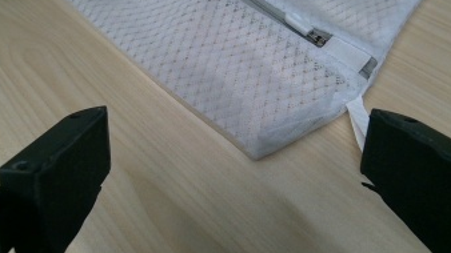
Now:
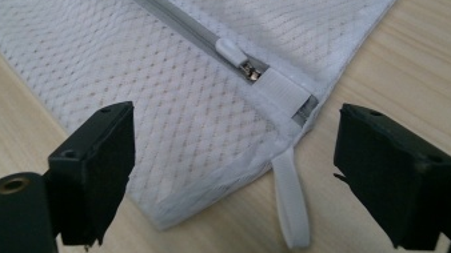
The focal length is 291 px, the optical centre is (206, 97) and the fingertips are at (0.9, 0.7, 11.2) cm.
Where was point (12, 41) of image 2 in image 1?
[96, 7]
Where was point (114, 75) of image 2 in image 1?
[196, 37]
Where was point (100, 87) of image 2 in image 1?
[185, 45]
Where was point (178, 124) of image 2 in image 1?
[259, 77]
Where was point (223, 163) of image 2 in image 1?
[305, 106]
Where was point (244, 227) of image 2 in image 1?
[327, 157]
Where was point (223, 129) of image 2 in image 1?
[299, 82]
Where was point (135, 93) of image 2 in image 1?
[216, 52]
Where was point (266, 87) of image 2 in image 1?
[333, 49]
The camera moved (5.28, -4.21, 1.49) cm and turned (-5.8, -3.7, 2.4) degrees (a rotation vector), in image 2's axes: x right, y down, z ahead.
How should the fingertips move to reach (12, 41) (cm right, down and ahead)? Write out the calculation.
Match in image 1: (96, 7)
Lens distortion: small
Without the rotation = (96, 7) rotated by (5.8, 3.7, -2.4) degrees = (109, -19)
Disparity in x = 109 - 12 = 97 px
Pixels from centre = 109 - 206 = -97 px
Depth = (focal length * move right - pixels from centre * move ahead) / disparity = (291 * 5.28 - (-97) * 1.49) / 97 = (1536.48 - (-144.53)) / 97 = 1681.01 / 97 = 17.3 cm
Right of the camera = (x - centre x) * depth / focal length = (12 - 206) * 17.3 / 291 = -11.5 cm
Down from the camera = (y - centre y) * depth / focal length = (41 - 97) * 17.3 / 291 = -3.3 cm
Offset = (right, down, depth) - fingertips = (-11.5, -3.3, 17.3) - (0.9, 0.7, 11.2) = (-12.4, -4.0, 6.1) cm
Between the fingers? no
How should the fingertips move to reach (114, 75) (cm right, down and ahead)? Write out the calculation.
Match in image 1: (196, 37)
Lens distortion: small
Without the rotation = (196, 37) rotated by (5.8, 3.7, -2.4) degrees = (212, 6)
Disparity in x = 212 - 114 = 98 px
Pixels from centre = 212 - 206 = 6 px
Depth = (focal length * move right - pixels from centre * move ahead) / disparity = (291 * 5.28 - 6 * 1.49) / 98 = (1536.48 - 8.94) / 98 = 1527.54 / 98 = 15.6 cm
Right of the camera = (x - centre x) * depth / focal length = (114 - 206) * 15.6 / 291 = -4.9 cm
Down from the camera = (y - centre y) * depth / focal length = (75 - 97) * 15.6 / 291 = -1.2 cm
Offset = (right, down, depth) - fingertips = (-4.9, -1.2, 15.6) - (0.9, 0.7, 11.2) = (-5.8, -1.9, 4.4) cm
Between the fingers? no
